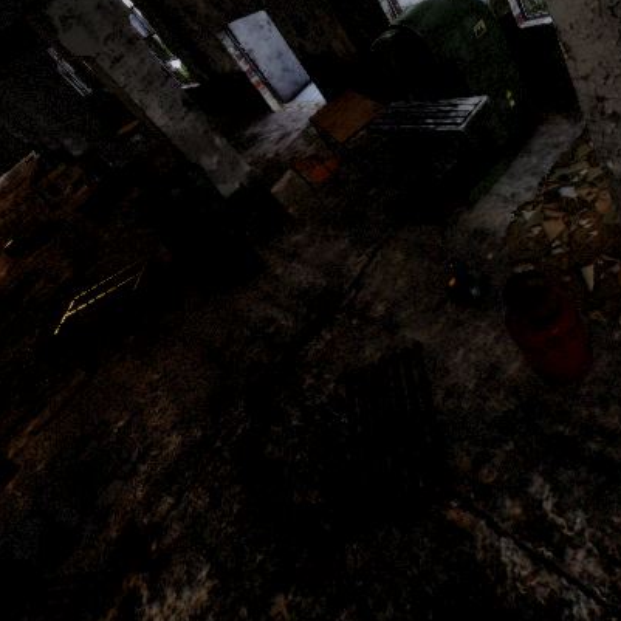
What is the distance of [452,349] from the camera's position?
436cm

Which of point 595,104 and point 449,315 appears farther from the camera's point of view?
point 449,315

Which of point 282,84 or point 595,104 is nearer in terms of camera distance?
point 595,104

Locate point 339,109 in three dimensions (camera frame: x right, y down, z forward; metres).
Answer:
(0.46, -3.06, 7.12)

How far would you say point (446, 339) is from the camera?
176 inches

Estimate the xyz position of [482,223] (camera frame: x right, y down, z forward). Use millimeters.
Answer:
(1853, -941, 5042)

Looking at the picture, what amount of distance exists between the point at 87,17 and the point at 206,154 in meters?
1.93

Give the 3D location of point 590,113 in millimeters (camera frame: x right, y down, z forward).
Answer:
(1016, -711, 1600)

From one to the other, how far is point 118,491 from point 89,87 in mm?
22994

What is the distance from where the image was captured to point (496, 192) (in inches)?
204

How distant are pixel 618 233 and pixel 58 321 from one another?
1022 centimetres

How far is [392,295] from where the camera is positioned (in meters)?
5.25

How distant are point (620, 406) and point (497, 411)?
85cm

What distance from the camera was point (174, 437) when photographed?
605 cm

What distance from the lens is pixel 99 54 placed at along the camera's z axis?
18.0ft

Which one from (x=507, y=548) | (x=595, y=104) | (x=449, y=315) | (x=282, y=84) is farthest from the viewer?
(x=282, y=84)

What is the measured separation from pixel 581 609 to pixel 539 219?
3.16 metres

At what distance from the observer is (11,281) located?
1499cm

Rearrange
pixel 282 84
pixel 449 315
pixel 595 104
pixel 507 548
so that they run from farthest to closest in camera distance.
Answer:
pixel 282 84 > pixel 449 315 > pixel 507 548 > pixel 595 104

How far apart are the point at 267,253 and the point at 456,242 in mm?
3167

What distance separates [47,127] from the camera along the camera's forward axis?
15.7m

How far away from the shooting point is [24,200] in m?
23.0
